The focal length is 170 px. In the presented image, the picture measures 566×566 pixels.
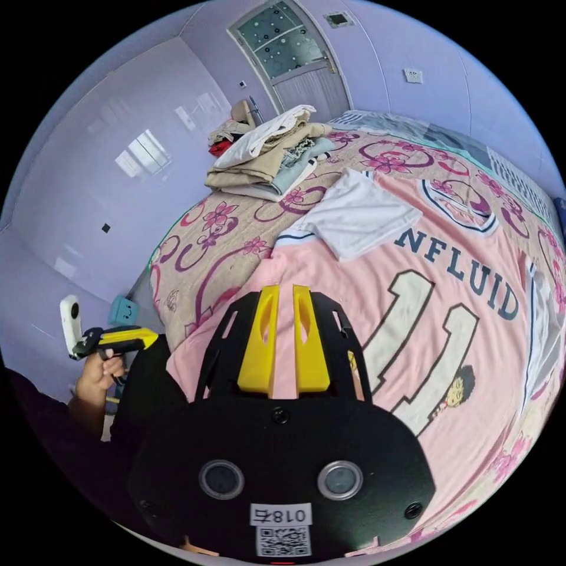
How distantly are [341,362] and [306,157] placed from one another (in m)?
0.476

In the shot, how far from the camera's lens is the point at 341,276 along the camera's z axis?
26.0 cm

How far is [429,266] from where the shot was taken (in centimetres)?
20.4

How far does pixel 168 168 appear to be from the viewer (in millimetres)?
1473

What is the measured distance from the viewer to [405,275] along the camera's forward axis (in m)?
0.217

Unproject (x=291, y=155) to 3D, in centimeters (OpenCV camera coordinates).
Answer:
(1.6, -33.2, 33.7)

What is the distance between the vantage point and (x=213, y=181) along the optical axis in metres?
0.478

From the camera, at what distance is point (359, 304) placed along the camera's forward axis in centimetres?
22.7

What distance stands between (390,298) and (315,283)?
0.120m

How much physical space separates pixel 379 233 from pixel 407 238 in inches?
2.06

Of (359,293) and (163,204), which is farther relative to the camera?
(163,204)

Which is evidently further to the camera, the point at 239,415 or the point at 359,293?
the point at 359,293

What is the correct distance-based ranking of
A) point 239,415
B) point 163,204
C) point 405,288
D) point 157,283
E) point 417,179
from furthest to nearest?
point 163,204, point 157,283, point 417,179, point 405,288, point 239,415

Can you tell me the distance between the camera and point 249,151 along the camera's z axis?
0.300 meters

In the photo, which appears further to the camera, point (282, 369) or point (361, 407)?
point (282, 369)

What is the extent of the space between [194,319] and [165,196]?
234.1cm

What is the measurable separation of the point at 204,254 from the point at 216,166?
33.5 centimetres

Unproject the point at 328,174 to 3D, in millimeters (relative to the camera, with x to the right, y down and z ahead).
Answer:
(124, -325, 398)

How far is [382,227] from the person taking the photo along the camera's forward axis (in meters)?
0.268

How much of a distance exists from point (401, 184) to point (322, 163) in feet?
0.878

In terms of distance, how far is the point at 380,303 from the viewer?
21.6 centimetres

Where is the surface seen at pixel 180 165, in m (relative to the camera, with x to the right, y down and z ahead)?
(-1.366, -1.596, 1.539)

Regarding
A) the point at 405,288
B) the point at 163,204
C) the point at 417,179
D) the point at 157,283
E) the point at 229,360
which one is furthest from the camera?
the point at 163,204
